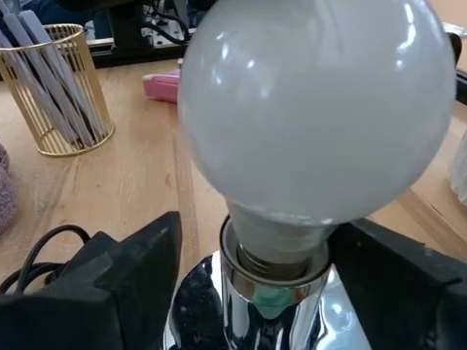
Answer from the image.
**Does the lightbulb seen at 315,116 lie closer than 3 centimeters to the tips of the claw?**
No.

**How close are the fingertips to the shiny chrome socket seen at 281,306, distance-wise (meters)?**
Approx. 0.026 meters.

